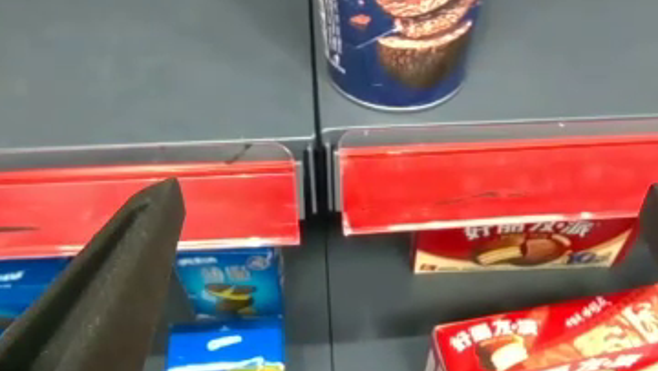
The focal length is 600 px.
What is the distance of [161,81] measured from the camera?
0.287 metres

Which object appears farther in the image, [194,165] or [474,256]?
[474,256]

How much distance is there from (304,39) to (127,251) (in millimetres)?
216

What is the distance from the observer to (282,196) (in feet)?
0.863

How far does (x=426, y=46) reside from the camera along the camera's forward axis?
0.787ft

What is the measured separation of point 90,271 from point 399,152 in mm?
175

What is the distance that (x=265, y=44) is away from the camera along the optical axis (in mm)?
299

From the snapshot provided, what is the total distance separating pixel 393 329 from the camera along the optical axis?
577mm

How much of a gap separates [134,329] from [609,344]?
46.8 centimetres

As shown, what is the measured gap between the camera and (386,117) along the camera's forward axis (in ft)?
0.859

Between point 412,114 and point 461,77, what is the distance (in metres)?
0.028

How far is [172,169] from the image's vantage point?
260 millimetres

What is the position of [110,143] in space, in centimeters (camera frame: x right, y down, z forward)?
(-9.2, -1.8, 26.3)

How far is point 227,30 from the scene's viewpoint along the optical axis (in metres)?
0.308

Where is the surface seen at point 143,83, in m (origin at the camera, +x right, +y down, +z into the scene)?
(-0.085, -0.047, 0.286)

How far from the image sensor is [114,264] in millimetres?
98

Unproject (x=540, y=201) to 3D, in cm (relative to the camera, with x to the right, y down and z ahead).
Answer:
(9.5, 0.7, 26.2)

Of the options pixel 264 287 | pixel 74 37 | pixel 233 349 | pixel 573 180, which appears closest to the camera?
pixel 573 180

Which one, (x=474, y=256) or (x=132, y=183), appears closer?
(x=132, y=183)

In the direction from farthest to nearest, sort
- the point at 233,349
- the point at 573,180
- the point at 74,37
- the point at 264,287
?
1. the point at 264,287
2. the point at 233,349
3. the point at 74,37
4. the point at 573,180

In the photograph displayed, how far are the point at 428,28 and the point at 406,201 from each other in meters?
0.074

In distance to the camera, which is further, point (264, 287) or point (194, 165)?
point (264, 287)

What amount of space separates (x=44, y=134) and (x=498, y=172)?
0.197 m
